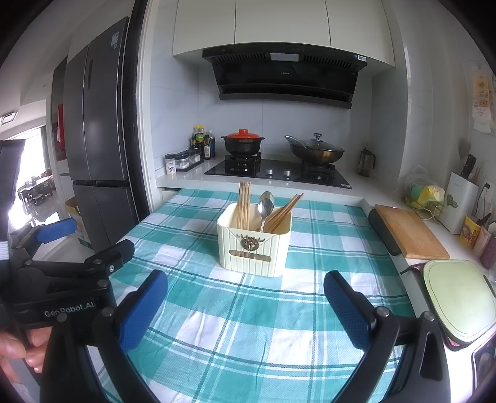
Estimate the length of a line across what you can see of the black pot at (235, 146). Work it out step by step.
Real size: about 20.0 cm
Edge pixels: (225, 145), (260, 146)
Apparent size = sqrt((260 - 225)^2 + (146 - 145)^2) = 35 px
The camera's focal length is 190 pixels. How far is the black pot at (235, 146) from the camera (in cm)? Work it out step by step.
Depth = focal length * real size / apparent size = 190 * 20.0 / 35 = 108.6 cm
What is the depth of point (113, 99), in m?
0.707
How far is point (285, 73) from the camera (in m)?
0.901
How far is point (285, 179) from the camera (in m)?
0.909
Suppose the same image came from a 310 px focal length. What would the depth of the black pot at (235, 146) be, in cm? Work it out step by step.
Depth = focal length * real size / apparent size = 310 * 20.0 / 35 = 177.1 cm
